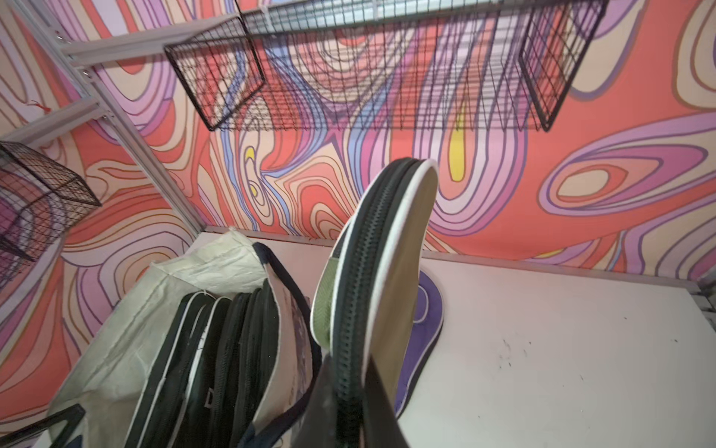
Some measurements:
Which has the larger depth value, pixel column 250, row 372 or pixel column 500, row 193? Answer in a sentence. -> Pixel column 500, row 193, it's more distant.
Which sits further from the lens, pixel column 221, row 121 or the purple case at pixel column 426, row 310? Answer in a sentence. -> The purple case at pixel column 426, row 310 lies farther out.
What distance separates the purple case at pixel column 426, row 310 from pixel column 527, row 355? Tell me briefly. -> approx 6.7 inches
Estimate the distance from the camera to pixel column 250, row 70. Tell me briefly. -> About 17.7 inches from the camera.
Quick one: pixel column 527, row 355 or pixel column 74, row 86, which is farther out from the camera? Answer in a sentence. -> Pixel column 74, row 86 is the more distant one.
